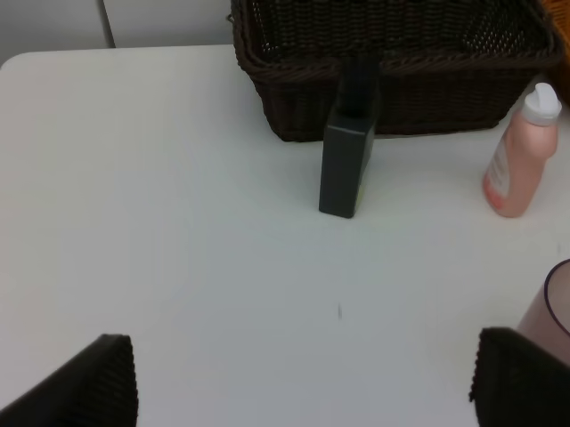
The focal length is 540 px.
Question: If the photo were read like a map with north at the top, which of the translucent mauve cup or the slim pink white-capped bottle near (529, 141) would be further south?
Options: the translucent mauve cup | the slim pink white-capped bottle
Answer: the translucent mauve cup

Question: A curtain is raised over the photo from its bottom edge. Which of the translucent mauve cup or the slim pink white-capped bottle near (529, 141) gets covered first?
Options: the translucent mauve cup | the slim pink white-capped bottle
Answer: the translucent mauve cup

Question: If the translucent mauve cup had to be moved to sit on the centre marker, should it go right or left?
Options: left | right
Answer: left

